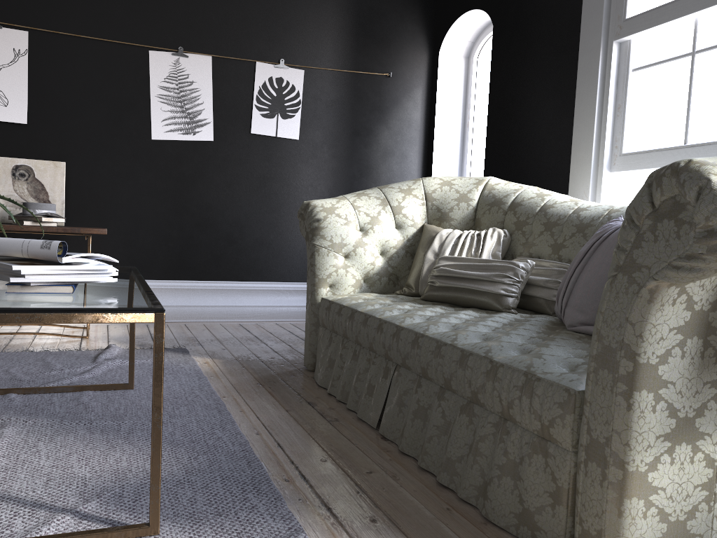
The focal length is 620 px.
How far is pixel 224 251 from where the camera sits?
5019 millimetres

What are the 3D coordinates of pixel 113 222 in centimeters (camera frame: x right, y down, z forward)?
(-185, -45, 469)

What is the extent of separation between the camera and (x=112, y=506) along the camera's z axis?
5.44 ft

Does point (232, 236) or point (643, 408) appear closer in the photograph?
point (643, 408)

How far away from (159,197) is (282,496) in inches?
138

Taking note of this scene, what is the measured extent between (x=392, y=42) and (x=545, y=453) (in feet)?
15.0

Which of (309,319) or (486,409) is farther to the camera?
(309,319)

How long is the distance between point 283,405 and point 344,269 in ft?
3.09

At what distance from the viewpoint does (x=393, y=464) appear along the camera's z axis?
2.09m

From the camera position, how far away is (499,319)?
8.19 ft

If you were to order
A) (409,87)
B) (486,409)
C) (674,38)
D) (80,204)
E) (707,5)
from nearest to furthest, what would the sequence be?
(486,409) → (707,5) → (674,38) → (80,204) → (409,87)

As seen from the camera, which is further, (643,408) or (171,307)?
(171,307)

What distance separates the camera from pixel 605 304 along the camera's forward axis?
1378 mm

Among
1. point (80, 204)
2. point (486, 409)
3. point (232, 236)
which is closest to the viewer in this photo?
point (486, 409)

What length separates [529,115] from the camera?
430 cm

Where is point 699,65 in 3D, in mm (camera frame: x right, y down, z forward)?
(1669, -1055, 3035)

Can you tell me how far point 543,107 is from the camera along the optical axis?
4.17 metres

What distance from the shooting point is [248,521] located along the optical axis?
1.61 metres

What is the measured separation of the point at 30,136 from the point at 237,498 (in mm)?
3725

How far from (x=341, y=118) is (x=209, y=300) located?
6.23 feet

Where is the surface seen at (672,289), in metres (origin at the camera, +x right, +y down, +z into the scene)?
(0.64, 0.02, 1.26)

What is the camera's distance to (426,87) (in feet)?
18.3

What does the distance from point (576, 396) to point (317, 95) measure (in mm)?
4221
